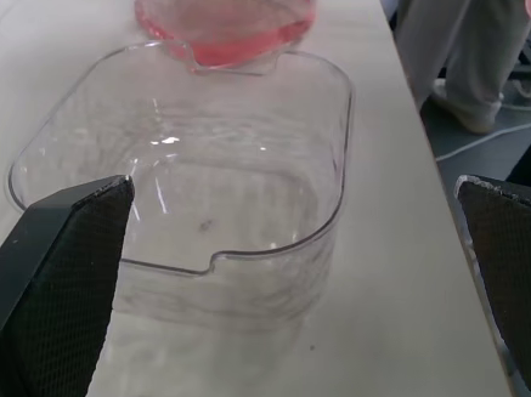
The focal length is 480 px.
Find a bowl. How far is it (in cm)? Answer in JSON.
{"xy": [236, 24], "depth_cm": 38.2}
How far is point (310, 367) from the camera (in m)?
0.213
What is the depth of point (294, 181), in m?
0.303
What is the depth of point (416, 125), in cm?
35.1
